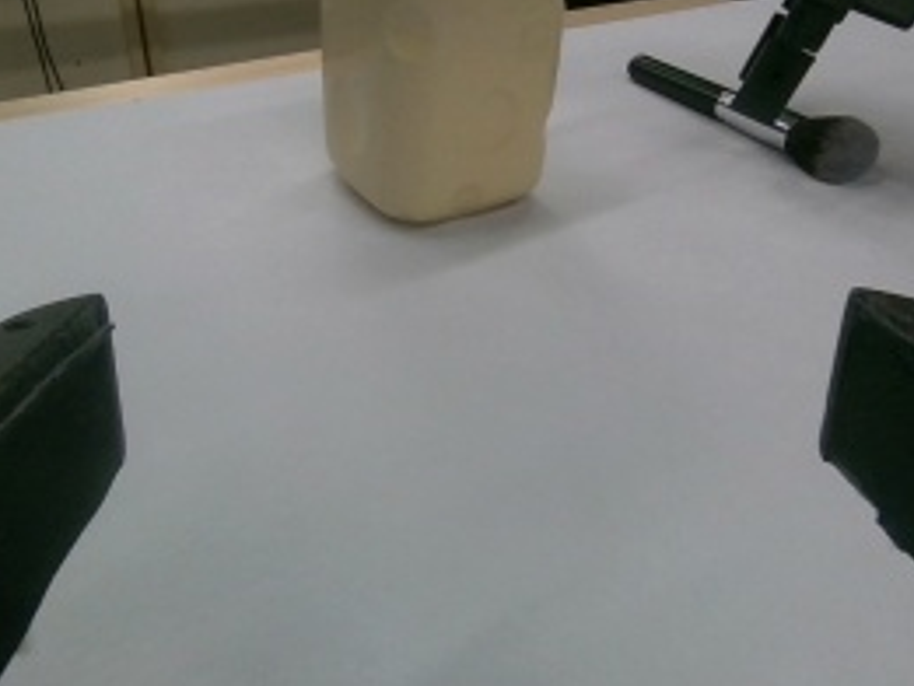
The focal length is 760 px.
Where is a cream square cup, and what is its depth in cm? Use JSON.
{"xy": [439, 19], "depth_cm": 26.8}
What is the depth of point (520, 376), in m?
0.245
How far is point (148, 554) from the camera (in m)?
0.187
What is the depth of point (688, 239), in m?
0.319
